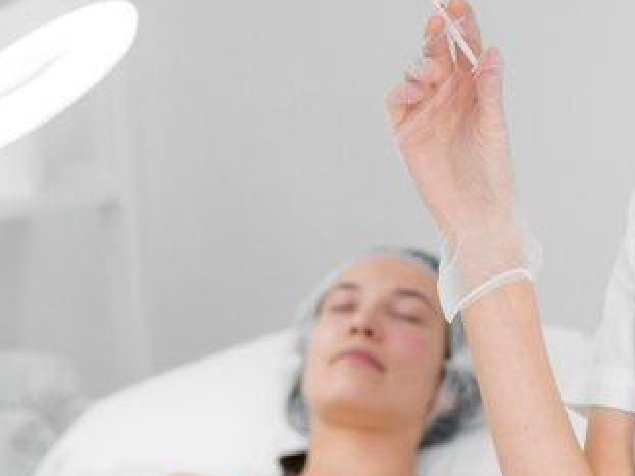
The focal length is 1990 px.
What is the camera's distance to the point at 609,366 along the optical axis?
145 centimetres

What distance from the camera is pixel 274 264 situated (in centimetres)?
298

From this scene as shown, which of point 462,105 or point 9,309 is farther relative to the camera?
point 9,309

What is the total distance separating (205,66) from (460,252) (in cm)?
168

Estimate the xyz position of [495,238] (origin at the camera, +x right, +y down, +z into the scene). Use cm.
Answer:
(12, 0, 139)

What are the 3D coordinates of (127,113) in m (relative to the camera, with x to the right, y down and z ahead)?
(-0.30, -0.19, 3.12)

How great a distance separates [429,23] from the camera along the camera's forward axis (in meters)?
1.37

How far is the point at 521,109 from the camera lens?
260cm

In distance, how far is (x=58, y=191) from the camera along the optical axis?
9.44 feet

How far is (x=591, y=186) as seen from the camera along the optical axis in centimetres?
255

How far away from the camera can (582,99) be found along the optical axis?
2540mm

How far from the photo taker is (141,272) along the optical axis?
124 inches

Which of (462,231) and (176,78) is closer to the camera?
(462,231)

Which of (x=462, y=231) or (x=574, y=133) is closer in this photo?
(x=462, y=231)

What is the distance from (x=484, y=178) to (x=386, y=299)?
2.79ft

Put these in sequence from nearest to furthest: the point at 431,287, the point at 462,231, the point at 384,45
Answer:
the point at 462,231
the point at 431,287
the point at 384,45

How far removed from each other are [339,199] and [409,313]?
0.62m

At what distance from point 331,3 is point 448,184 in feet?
4.72

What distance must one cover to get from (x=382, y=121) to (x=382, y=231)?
0.16m

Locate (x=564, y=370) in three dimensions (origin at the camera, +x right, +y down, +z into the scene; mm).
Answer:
(277, 149, 2223)

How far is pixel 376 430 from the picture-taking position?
221cm

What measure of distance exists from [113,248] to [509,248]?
5.36 feet

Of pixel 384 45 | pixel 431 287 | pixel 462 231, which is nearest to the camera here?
pixel 462 231
